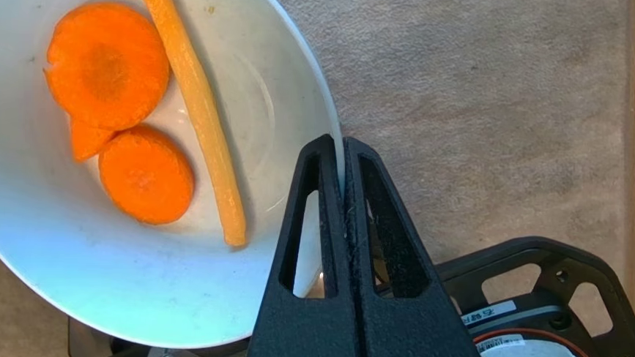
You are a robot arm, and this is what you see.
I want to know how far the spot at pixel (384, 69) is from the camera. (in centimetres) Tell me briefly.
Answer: Looks like 73.3 cm.
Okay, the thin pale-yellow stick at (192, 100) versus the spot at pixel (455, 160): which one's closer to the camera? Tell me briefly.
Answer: Looks like the thin pale-yellow stick at (192, 100).
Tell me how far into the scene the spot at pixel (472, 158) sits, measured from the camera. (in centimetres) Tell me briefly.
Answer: Depth: 77.0 cm.
